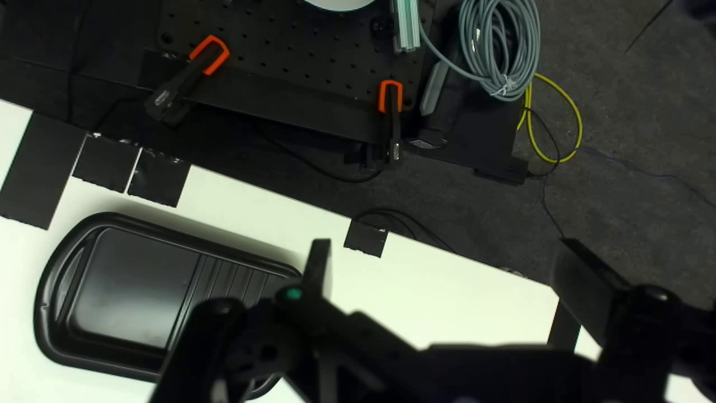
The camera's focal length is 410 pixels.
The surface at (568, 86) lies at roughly 1.38 meters from the camera.
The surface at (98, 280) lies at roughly 0.41 meters from the camera.
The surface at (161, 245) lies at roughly 0.42 meters from the camera.
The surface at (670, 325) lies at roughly 0.10 meters from the camera.
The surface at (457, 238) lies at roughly 1.31 meters from the camera.
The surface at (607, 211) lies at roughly 1.45 meters from the camera.
